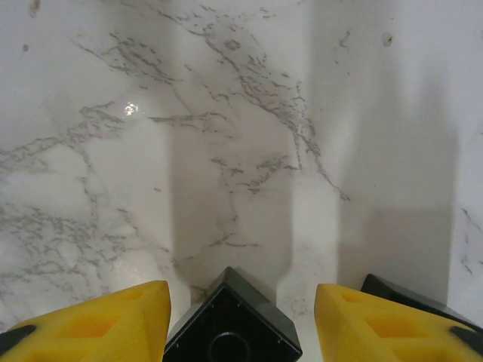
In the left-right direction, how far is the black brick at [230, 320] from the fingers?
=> left by 0.004 meters
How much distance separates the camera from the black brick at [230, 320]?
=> 0.087 meters
